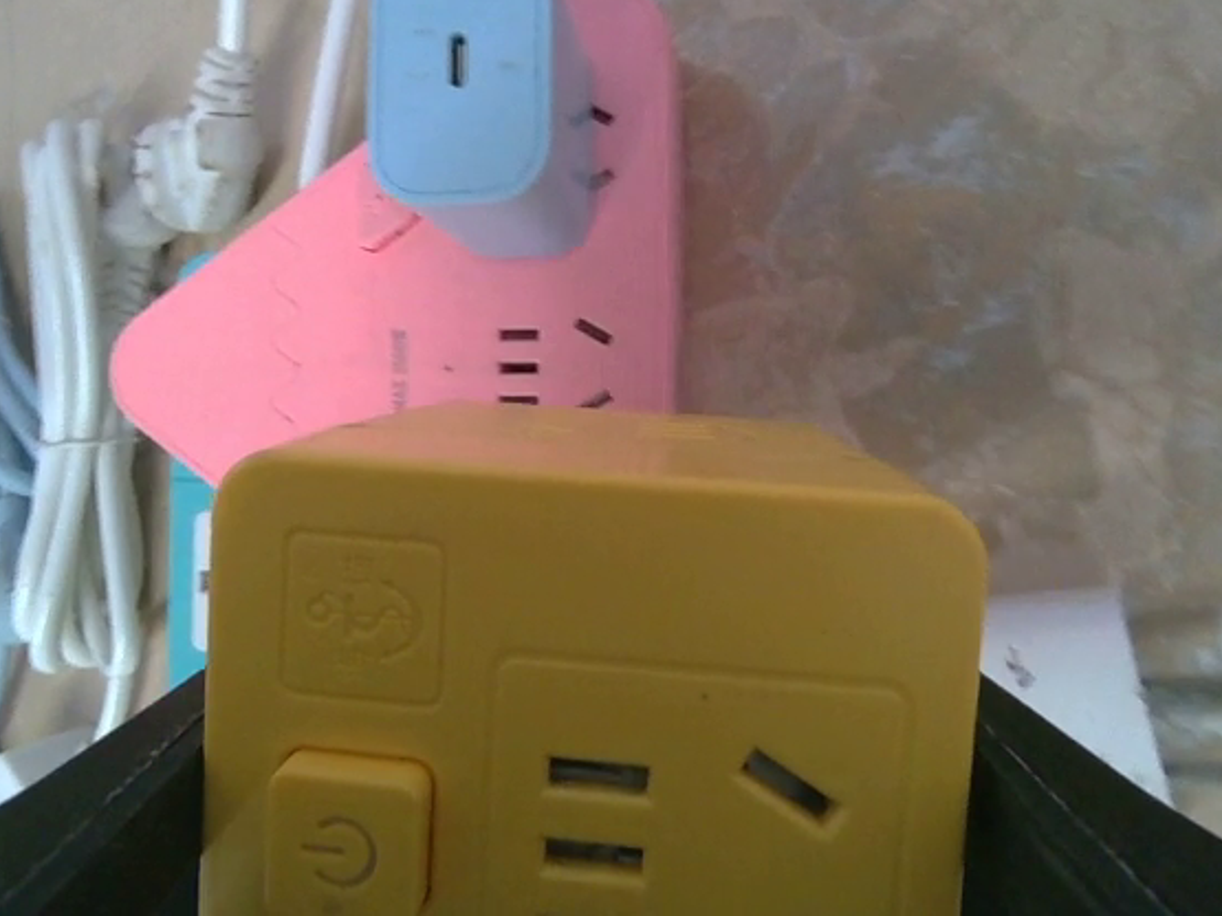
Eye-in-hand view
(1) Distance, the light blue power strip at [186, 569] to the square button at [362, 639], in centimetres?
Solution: About 16.7 centimetres.
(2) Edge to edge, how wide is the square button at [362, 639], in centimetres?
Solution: About 1.2 centimetres.
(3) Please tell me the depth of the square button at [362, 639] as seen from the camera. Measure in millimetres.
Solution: About 65 millimetres.
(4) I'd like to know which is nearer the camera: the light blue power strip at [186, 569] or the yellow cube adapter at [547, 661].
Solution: The yellow cube adapter.
